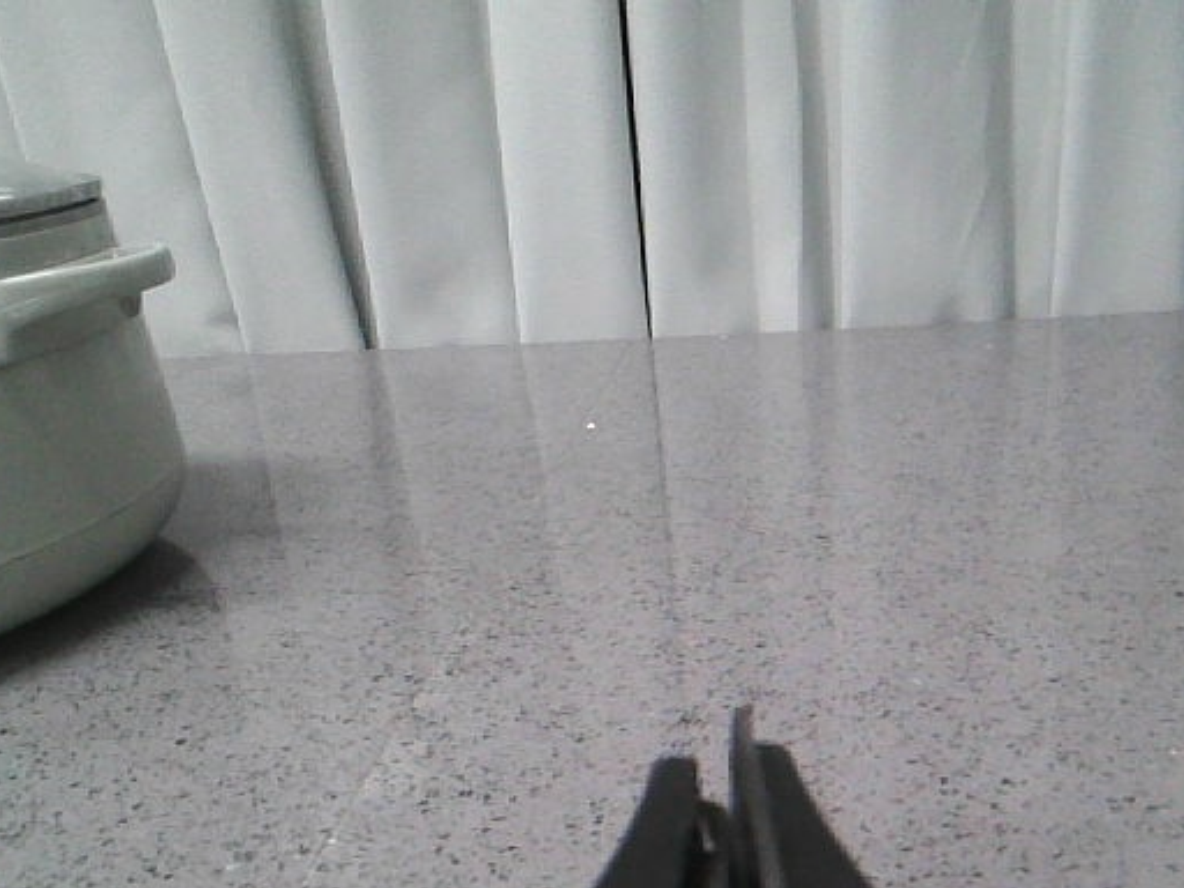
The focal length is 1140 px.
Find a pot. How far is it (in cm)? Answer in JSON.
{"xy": [75, 440], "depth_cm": 37.9}
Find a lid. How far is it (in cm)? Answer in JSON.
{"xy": [19, 195], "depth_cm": 36.6}
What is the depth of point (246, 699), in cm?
34.7
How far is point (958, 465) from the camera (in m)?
0.499
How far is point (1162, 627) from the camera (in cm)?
35.1
